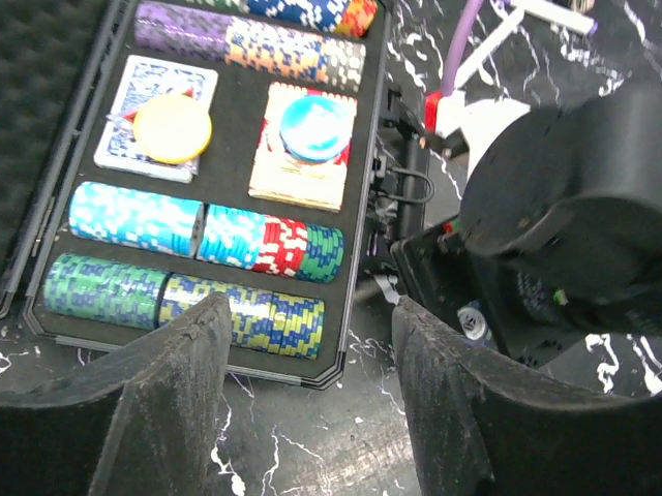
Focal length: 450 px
**Judging by the image, how wide do you think the blue chip located at (317,121) is?**
4.9 centimetres

**Judging by the image, how wide do you think the yellow disc located at (171,123) is?**
5.1 centimetres

**Estimate the true distance between the black foam-lined hard case located at (6,66) and the blue chip located at (317,121).**
Straight line: 21.7 centimetres.

**What's the distance from my viewpoint to the blue chip located at (317,121)?**
The blue chip located at (317,121) sits about 31.0 centimetres away.

